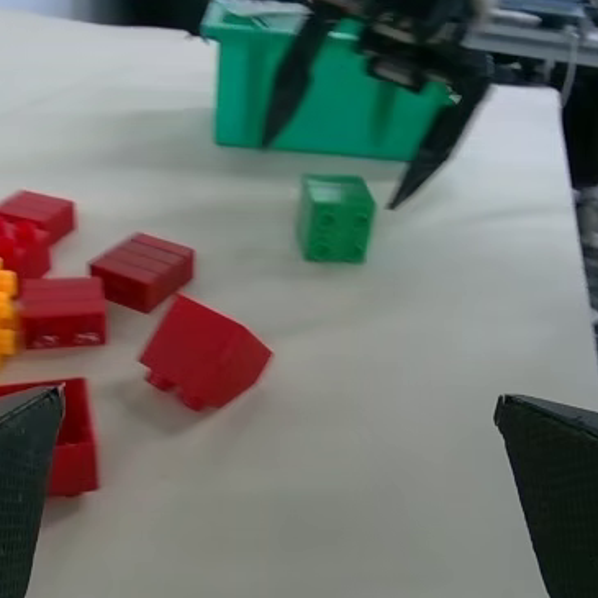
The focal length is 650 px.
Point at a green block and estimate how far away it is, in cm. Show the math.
Pixel: (336, 215)
Opposite edges: (334, 262), (337, 176)
Size in the image = √((337 − 334)² + (262 − 176)²) = 86 px
Physical size ≈ 4.2 cm
Distance = focal length × physical size ÷ size in the image = 650 × 4.2 ÷ 86 = 31.7 cm
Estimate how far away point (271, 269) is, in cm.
31.6
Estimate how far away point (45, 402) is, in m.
0.094
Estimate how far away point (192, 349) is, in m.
0.219
